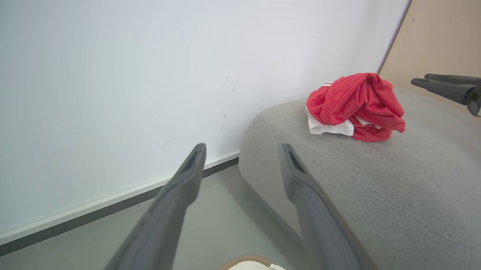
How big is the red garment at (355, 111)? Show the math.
Actual size ≈ 15.3 cm
Edges: (328, 124), (394, 94)
Size in pixels = √((394 − 328)² + (124 − 94)²) = 72 px
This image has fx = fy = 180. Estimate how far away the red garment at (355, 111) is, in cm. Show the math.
Depth = focal length × actual size / size in pixels = 180 × 15.3 / 72 = 38.2 cm
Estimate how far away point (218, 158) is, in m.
0.709
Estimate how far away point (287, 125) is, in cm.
46.8
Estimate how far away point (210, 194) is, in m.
0.656
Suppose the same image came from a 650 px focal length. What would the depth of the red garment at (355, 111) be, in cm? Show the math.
Depth = focal length × actual size / size in pixels = 650 × 15.3 / 72 = 138.1 cm
